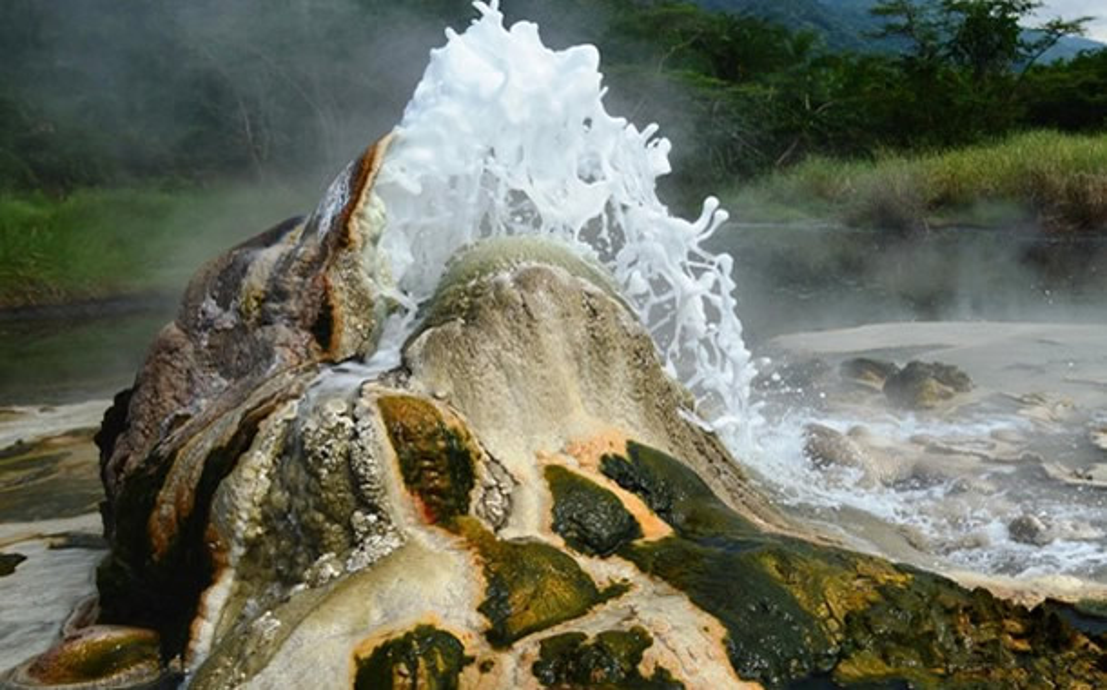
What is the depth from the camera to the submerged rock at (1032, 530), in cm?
403.1
